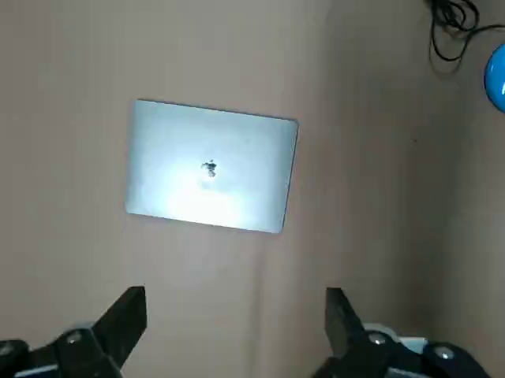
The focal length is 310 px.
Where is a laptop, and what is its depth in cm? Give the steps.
Pixel: (237, 190)
Edges: (129, 155), (290, 177)
Apparent size = sqrt((290 - 129)**2 + (177 - 155)**2) = 162 px
Actual size ~ 30.8 cm
Depth = focal length * actual size / apparent size = 310 * 30.8 / 162 = 58.9 cm
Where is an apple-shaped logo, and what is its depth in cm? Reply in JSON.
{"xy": [209, 168], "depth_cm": 58.0}
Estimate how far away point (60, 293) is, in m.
0.62
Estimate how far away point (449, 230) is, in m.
0.59
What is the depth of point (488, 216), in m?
0.58
